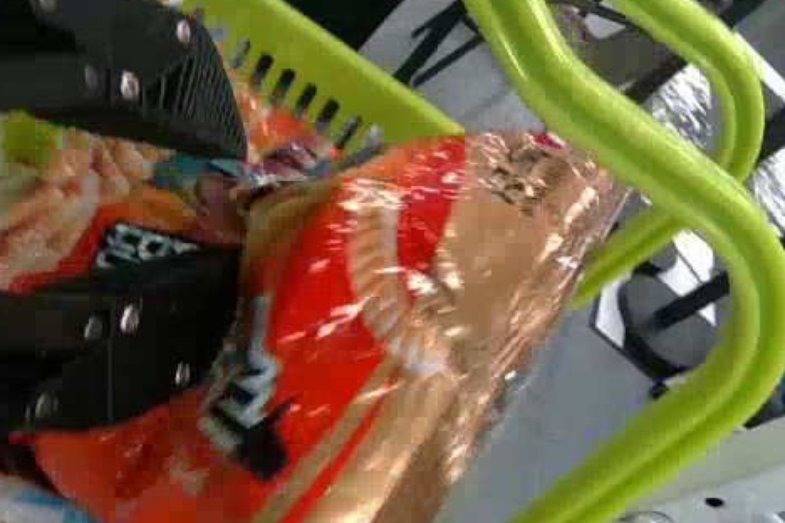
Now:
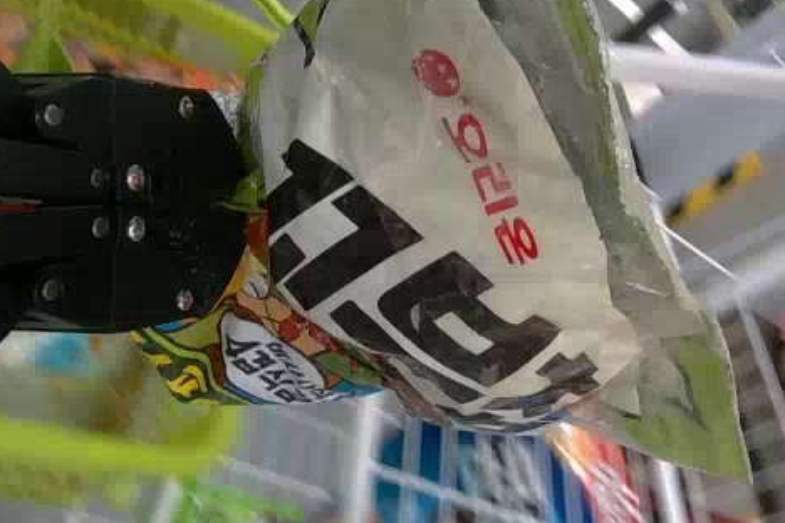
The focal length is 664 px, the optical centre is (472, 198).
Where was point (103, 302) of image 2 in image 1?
on the gripper
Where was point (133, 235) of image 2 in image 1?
moved
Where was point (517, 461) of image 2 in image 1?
out of view
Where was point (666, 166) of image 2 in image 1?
out of view
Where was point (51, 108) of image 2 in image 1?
on the gripper
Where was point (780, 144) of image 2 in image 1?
out of view
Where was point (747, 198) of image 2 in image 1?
out of view
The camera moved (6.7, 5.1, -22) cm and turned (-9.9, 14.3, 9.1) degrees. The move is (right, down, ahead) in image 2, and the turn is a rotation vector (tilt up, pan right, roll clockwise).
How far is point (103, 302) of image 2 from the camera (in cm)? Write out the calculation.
Same point in image 1: it moves with the camera, so can't triangulate
Depth by eye ≈ 11.9 cm
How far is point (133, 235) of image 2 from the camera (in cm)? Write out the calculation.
Same point in image 1: it moved, so can't triangulate
Depth by eye ≈ 12.5 cm
